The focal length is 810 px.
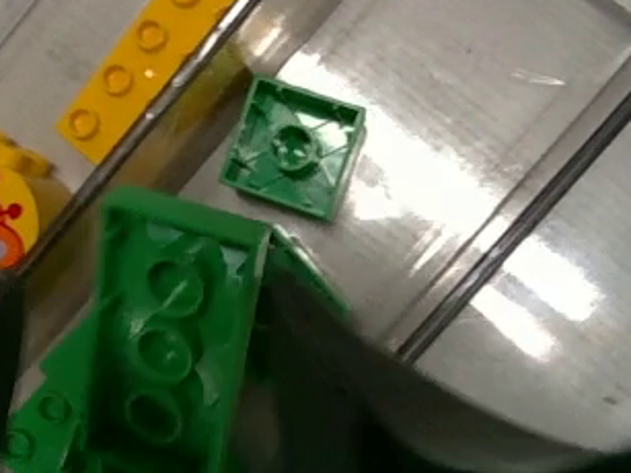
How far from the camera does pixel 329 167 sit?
8.92 inches

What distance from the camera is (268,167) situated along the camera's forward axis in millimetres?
227

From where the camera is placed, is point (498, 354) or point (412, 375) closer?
point (412, 375)

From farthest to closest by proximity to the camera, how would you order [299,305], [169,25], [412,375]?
[169,25] → [299,305] → [412,375]

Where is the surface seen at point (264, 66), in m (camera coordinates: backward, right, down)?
(-0.233, -0.015, -0.049)

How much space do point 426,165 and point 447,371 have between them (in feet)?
0.194

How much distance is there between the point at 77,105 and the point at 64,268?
51 millimetres

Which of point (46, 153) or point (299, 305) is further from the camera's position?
point (46, 153)

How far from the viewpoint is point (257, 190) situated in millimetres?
223

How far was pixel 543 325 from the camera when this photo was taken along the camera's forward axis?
0.239 meters

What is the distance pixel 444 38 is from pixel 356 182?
0.049 metres

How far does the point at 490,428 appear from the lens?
3.27 inches

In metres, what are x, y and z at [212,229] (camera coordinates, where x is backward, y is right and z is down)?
(-0.158, -0.020, -0.001)

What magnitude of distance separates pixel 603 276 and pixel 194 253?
0.129 meters

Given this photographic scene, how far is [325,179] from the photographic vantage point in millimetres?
227

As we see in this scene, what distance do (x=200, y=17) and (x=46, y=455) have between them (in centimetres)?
13.3

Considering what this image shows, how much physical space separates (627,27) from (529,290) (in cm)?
7.8

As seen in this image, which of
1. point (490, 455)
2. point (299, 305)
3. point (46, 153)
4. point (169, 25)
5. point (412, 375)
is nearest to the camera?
point (490, 455)

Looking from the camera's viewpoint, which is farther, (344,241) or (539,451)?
(344,241)

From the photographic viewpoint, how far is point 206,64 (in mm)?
187

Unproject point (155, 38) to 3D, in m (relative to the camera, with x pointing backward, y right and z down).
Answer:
(-0.225, -0.046, -0.057)

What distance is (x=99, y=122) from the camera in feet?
0.741

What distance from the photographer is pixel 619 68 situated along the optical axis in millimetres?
238
